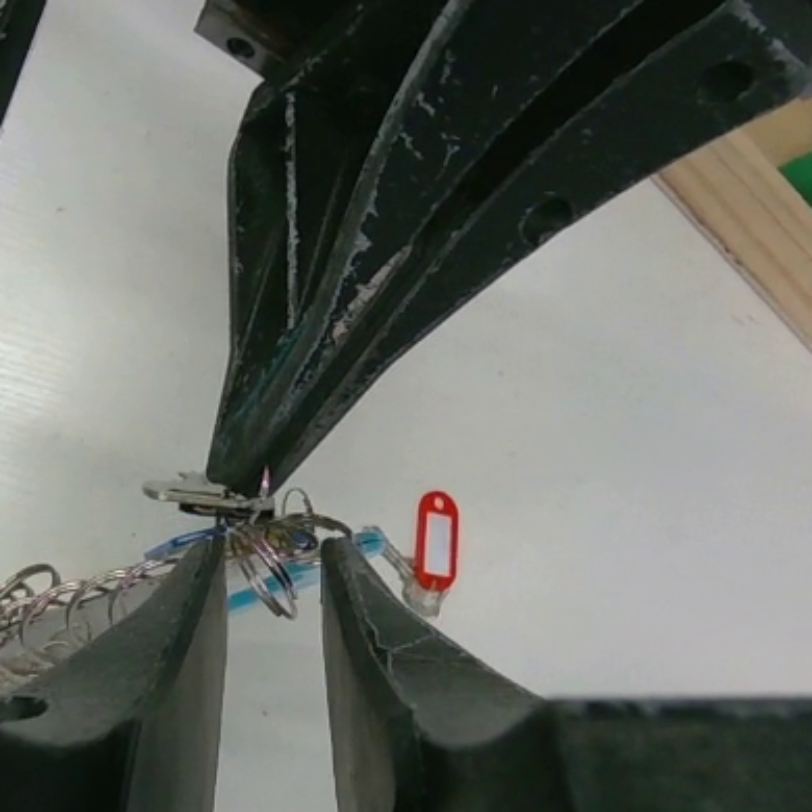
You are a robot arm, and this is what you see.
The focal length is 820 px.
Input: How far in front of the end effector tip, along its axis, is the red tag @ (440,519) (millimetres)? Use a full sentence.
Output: The remaining forward travel before the fingers are even with the red tag @ (440,519) is 144 millimetres.
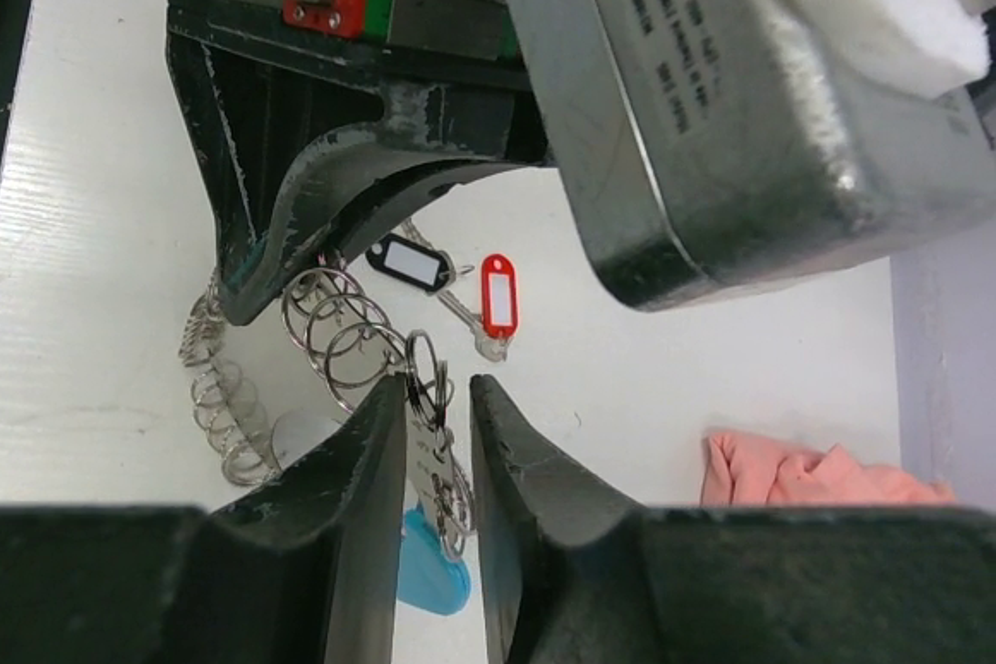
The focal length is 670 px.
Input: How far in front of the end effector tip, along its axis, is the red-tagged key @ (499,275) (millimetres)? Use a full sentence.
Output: The remaining forward travel before the fingers are even with the red-tagged key @ (499,275) is 173 millimetres.
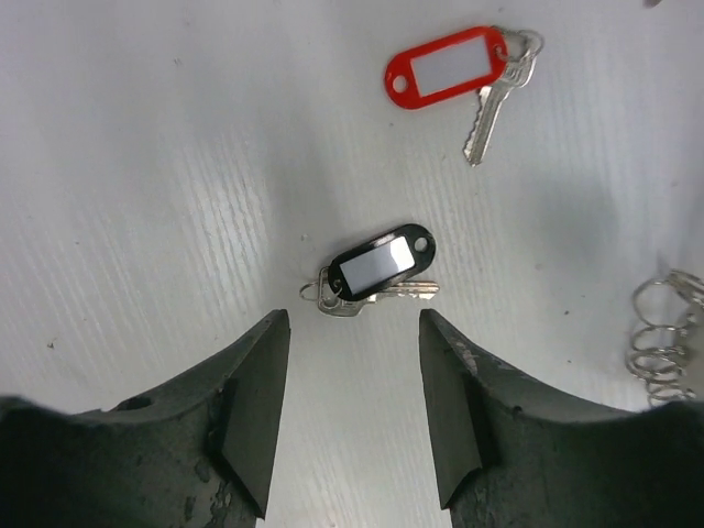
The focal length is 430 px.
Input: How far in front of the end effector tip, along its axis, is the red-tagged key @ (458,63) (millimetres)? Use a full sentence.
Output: The remaining forward travel before the fingers are even with the red-tagged key @ (458,63) is 84 millimetres.
